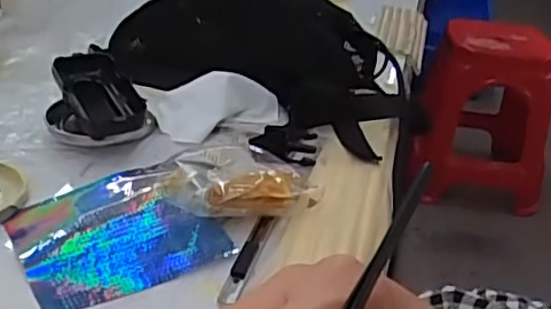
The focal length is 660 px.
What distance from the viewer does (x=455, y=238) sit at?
6.119 feet

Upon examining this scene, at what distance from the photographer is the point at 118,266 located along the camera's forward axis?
403 millimetres

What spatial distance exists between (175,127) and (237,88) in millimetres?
68

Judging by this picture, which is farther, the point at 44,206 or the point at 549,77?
the point at 549,77

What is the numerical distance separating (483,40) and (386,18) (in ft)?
3.76

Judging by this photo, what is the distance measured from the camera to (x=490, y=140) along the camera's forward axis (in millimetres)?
2146

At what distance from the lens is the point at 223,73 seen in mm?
592

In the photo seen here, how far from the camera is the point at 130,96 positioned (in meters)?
0.55

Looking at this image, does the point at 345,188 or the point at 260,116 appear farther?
the point at 260,116

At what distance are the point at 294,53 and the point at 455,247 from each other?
138.3cm

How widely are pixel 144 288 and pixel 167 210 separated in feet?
0.22

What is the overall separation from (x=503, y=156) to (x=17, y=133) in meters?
1.82

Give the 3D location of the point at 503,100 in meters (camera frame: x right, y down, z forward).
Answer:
(0.691, -0.164, 2.026)

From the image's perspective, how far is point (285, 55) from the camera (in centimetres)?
61.4

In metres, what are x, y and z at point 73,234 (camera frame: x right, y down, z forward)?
(-0.128, 0.051, 0.421)

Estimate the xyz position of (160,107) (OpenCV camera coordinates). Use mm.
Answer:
(-100, -41, 579)

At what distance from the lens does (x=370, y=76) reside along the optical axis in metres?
0.63

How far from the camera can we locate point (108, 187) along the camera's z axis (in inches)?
18.16

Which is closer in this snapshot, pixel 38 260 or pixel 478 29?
pixel 38 260

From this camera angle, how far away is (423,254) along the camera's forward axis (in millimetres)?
1826

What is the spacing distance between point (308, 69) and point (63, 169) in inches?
9.33

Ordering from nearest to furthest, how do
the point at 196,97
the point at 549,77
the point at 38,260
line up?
the point at 38,260 → the point at 196,97 → the point at 549,77

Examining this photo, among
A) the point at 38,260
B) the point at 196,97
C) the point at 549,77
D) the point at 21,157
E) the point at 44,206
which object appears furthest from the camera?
the point at 549,77
